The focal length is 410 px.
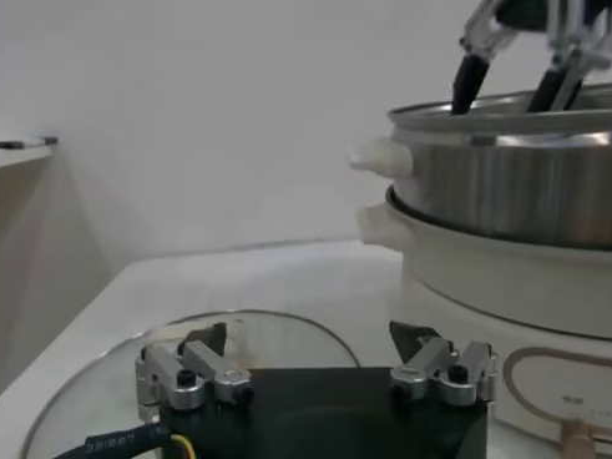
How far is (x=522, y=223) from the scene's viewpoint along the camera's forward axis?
0.785ft

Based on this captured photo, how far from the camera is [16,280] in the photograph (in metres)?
0.722

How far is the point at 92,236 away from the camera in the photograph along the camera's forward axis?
2.298 ft

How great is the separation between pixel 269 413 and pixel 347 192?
0.563m

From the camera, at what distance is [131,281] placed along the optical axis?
2.041 feet

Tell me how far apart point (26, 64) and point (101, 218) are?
0.263 m

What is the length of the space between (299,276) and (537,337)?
36.0 cm

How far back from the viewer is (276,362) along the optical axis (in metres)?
0.394

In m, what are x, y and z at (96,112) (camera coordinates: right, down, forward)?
(-0.335, -0.186, 0.638)

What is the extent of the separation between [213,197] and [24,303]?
0.422m

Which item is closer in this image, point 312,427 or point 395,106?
point 312,427

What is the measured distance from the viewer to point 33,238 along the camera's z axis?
69.8 cm

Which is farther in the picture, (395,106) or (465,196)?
(395,106)

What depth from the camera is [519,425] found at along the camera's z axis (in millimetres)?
281

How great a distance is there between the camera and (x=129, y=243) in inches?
27.79

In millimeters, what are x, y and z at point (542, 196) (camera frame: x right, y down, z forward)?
(129, -18, 228)

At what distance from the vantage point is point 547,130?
8.55 inches

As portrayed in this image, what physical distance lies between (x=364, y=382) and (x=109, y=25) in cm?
65.3

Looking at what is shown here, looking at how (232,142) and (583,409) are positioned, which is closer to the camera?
(583,409)

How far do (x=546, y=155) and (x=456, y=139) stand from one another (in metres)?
0.052

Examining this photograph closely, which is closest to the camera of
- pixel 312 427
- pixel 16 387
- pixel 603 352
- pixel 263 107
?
pixel 312 427

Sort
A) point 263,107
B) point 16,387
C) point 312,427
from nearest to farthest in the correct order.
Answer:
point 312,427, point 16,387, point 263,107

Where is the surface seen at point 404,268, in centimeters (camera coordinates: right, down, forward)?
(8.5, 3.4, 36.1)
